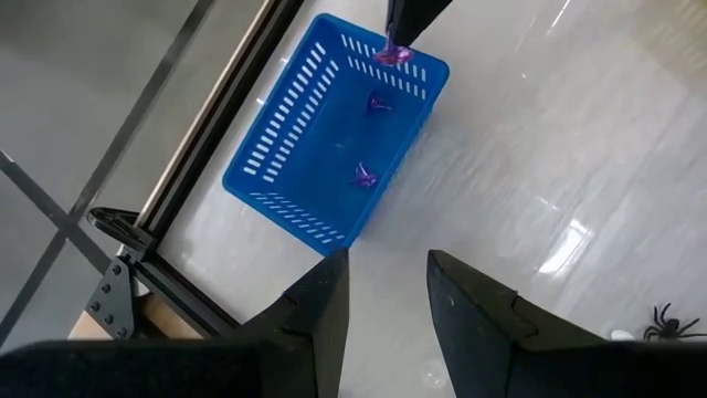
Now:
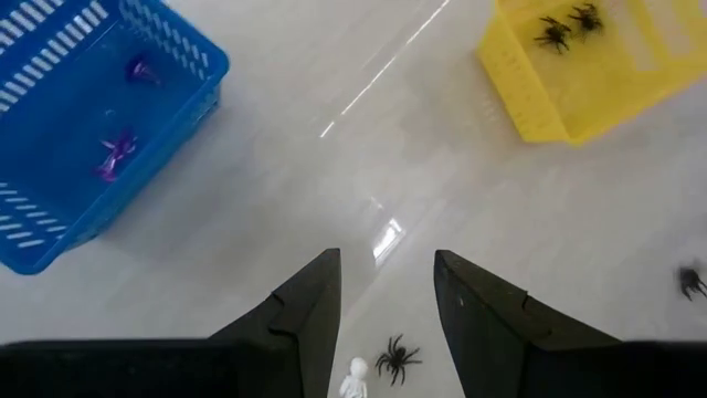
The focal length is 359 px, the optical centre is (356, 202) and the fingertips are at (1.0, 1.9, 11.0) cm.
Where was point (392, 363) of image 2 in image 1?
[664, 336]
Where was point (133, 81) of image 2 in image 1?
[368, 114]
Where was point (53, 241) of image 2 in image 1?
[336, 240]
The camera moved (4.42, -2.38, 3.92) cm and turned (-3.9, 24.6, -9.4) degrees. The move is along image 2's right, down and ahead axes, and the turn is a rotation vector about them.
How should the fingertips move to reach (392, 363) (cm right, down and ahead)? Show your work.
In image 1: (664, 336)
Lens distortion: small
Without the rotation = (664, 336) rotated by (3.9, -24.6, 9.4) degrees = (439, 312)
Disparity in y = 312 - 363 = -51 px
Pixels from centre = 312 - 202 = 110 px
Depth = (focal length * move down - pixels from centre * move ahead) / disparity = (359 * (-2.38) - 110 * 3.92) / (-51) = (-854.42 - 431.2) / (-51) = -1285.62 / (-51) = 25.2 cm
Right of the camera = (x - centre x) * depth / focal length = (392 - 356) * 25.2 / 359 = 2.5 cm
Down from the camera = (y - centre y) * depth / focal length = (363 - 202) * 25.2 / 359 = 11.3 cm
From the fingertips = (right, down, depth) - fingertips = (2.5, 11.3, 25.2) - (1.0, 1.9, 11.0) = (1.5, 9.4, 14.2) cm
Is that point where the fingertips would close? no
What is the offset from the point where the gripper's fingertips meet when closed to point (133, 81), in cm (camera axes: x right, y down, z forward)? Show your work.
In image 1: (368, 114)
Lens distortion: small
Without the rotation = (368, 114) rotated by (3.9, -24.6, 9.4) degrees = (224, 70)
Disparity in x = 224 - 133 = 91 px
Pixels from centre = 224 - 356 = -132 px
Depth = (focal length * move right - pixels from centre * move ahead) / disparity = (359 * 4.42 - (-132) * 3.92) / 91 = (1586.78 - (-517.44)) / 91 = 2104.22 / 91 = 23.1 cm
Right of the camera: about -14.5 cm
Down from the camera: about -7.9 cm
From the fingertips = (right, down, depth) - fingertips = (-14.5, -7.9, 23.1) - (1.0, 1.9, 11.0) = (-15.5, -9.8, 12.1) cm
Is that point where the fingertips would close? no
